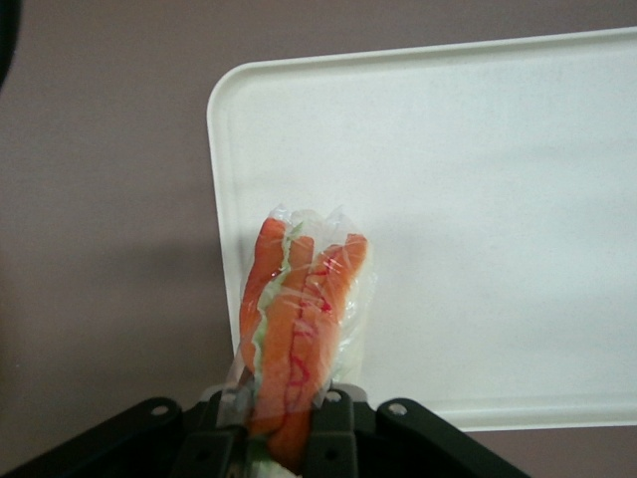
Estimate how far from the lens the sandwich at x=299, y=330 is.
approximately 0.128 meters
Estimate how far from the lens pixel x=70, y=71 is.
approximately 0.267 meters
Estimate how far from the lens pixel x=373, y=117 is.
approximately 0.259 meters
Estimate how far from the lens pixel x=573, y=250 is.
approximately 0.267 meters
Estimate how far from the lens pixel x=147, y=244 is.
approximately 0.284 meters
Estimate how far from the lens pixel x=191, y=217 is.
approximately 0.279 meters
